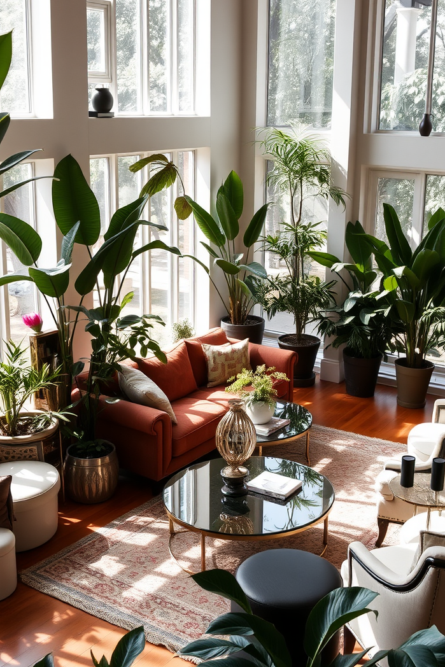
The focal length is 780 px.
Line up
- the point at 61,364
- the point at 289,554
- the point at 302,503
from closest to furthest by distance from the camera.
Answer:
the point at 289,554
the point at 302,503
the point at 61,364

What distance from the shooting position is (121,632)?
4193mm

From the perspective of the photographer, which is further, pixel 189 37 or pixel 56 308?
pixel 189 37

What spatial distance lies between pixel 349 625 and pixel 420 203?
16.4 ft

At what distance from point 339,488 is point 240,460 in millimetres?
1263

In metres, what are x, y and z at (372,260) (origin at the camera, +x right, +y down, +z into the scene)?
(1.56, -0.76, 8.07)

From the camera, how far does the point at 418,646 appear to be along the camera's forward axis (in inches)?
90.5

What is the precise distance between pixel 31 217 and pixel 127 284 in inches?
58.0

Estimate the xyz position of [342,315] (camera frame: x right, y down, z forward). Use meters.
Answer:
(1.19, -0.18, 7.72)

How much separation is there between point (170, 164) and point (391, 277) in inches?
90.3

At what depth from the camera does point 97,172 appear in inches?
266

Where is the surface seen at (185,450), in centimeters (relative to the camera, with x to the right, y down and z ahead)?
(-27, 86, 580)

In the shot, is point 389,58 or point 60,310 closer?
point 60,310

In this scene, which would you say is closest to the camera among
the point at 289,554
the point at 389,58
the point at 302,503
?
the point at 289,554

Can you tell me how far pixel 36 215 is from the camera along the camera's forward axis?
605 cm

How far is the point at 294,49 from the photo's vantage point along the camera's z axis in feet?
26.7

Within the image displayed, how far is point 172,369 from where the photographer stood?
6.34m

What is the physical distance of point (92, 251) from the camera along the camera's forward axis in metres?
6.72

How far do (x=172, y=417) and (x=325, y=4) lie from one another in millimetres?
4719

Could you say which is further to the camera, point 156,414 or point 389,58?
point 389,58

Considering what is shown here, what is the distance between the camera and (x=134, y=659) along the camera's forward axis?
7.27 feet

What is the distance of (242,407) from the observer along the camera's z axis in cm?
487

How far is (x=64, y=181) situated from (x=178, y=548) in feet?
8.51
